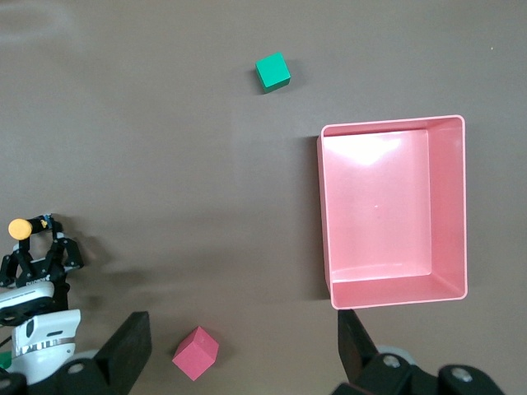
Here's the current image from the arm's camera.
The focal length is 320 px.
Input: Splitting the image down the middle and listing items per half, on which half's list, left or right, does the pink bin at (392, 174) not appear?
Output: left
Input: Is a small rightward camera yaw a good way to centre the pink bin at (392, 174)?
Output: yes
